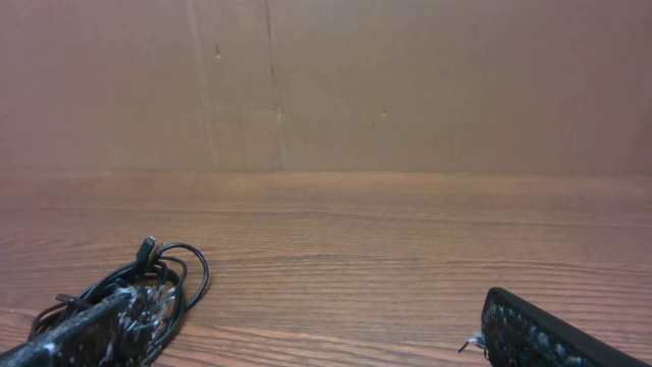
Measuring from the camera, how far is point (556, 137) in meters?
0.564

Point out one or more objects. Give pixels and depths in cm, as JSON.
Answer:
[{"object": "brown cardboard wall", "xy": [409, 83], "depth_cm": 56.3}]

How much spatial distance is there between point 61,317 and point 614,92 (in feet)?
2.639

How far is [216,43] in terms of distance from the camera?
0.581 m

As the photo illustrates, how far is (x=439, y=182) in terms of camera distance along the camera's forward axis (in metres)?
0.579

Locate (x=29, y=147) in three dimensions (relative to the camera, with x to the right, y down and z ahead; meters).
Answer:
(-0.658, -0.077, 0.732)

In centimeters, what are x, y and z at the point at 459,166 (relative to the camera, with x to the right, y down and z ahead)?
(25.4, -2.8, 61.1)

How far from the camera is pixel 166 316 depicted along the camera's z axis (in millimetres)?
331

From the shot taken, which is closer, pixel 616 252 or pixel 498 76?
pixel 616 252

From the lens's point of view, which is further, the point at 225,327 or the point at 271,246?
the point at 271,246

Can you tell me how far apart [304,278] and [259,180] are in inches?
11.37

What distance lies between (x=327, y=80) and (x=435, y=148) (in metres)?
0.231

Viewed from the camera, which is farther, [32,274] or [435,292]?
[32,274]

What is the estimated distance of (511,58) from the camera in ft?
1.719

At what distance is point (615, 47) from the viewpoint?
1.633 feet

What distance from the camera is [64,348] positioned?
0.201 ft

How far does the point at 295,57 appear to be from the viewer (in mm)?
572

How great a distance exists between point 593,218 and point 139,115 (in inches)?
31.28
